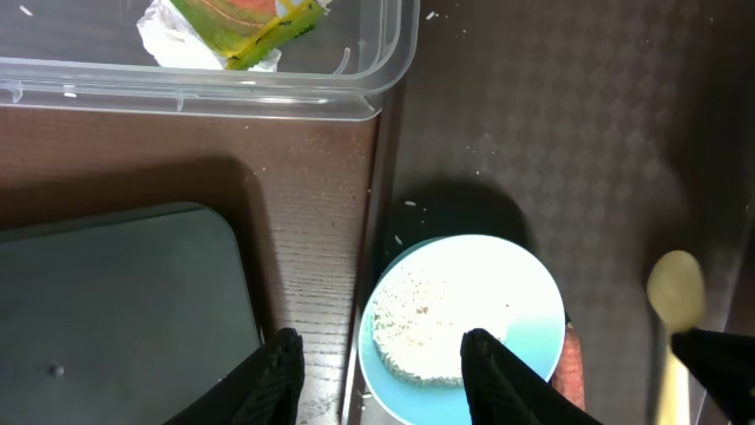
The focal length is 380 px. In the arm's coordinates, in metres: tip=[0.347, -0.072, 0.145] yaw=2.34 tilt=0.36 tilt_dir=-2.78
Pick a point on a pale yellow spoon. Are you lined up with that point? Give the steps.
Pale yellow spoon: pixel (675, 281)
Spot straight below the gripper: (343, 234)
Offset right in the image ≈ 0.238 m
Offset up in the image ≈ -0.036 m
Image right, in the arm's axes = (cos(yaw), sin(yaw)) = (cos(2.34), sin(2.34)) = (-0.696, 0.718)
Image up, in the arm's axes = (-sin(yaw), cos(yaw)) = (-0.718, -0.696)
Move = offset right · image right + offset up · image up = 0.238 · (-0.696, 0.718) + (-0.036) · (-0.718, -0.696) = (-0.140, 0.196) m
New position = tip + move = (0.347, -0.072) + (-0.140, 0.196) = (0.207, 0.124) m
Distance to move = √((-0.140)² + 0.196²) = 0.241 m
Lined up (within 0.02 m)? 0.241 ≥ 0.02, so no
